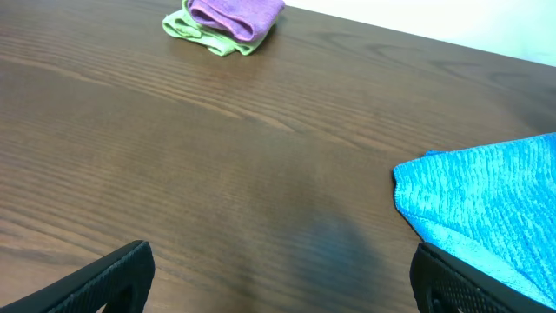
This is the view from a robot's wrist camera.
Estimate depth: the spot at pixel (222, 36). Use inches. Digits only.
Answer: 15
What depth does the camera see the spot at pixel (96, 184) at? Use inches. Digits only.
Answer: 9
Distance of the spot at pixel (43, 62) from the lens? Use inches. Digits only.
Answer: 13
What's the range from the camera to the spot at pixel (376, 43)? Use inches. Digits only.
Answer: 19
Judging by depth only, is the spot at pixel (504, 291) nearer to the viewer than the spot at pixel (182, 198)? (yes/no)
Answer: Yes.
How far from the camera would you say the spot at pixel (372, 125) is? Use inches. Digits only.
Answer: 13
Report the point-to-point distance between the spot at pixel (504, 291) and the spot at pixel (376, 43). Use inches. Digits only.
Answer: 20
